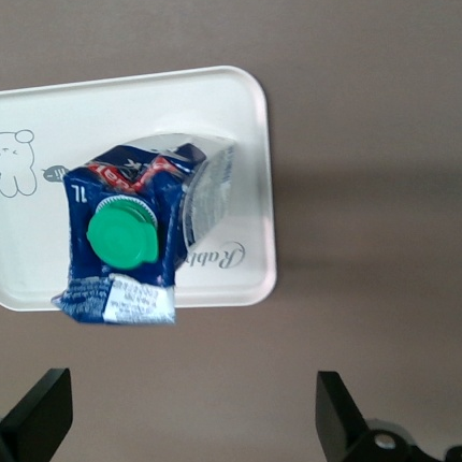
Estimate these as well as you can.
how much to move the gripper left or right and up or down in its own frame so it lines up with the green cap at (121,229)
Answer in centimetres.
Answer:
Left 4 cm, up 6 cm
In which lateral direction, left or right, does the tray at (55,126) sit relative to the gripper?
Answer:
Left
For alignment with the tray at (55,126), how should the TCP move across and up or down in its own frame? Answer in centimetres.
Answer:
Left 15 cm, up 13 cm
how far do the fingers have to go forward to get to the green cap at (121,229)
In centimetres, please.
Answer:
4 cm
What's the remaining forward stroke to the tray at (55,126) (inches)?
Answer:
9 in
